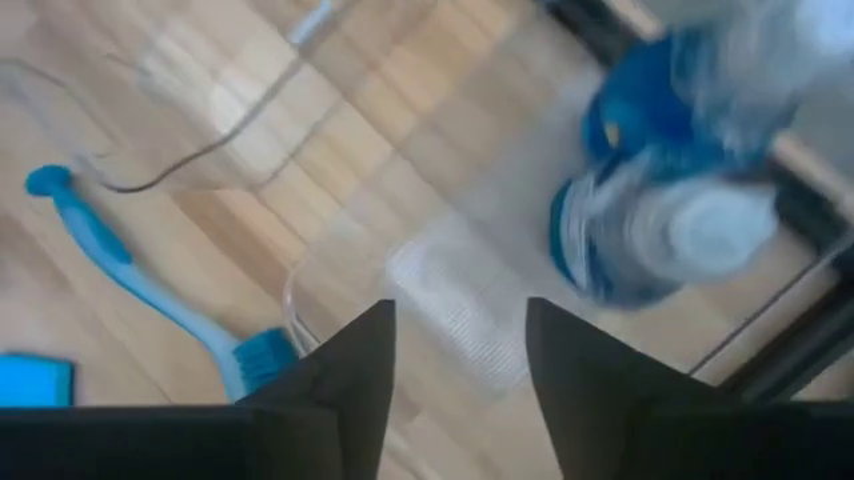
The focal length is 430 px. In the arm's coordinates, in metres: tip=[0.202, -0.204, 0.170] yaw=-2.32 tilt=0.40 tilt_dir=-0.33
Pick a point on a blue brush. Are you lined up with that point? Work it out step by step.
Blue brush: pixel (254, 360)
Going straight down, the gripper lands at: (486, 273)
Error right in the picture ≈ -0.152 m
Error up in the picture ≈ -0.058 m
Picture right, in the arm's axes = (cos(yaw), sin(yaw)) = (cos(-2.32), sin(-2.32)) = (-0.681, -0.732)
Picture up, in the arm's axes = (-sin(yaw), cos(yaw)) = (0.732, -0.681)
Move = error right * picture right + error up * picture up = -0.152 * (-0.681, -0.732) + (-0.058) * (0.732, -0.681) = (0.061, 0.151) m
New position = tip + move = (0.202, -0.204) + (0.061, 0.151) = (0.263, -0.053) m
Distance to move = sqrt(0.061^2 + 0.151^2) = 0.163 m
Lined up (within 0.02 m)? 0.163 >= 0.02, so no
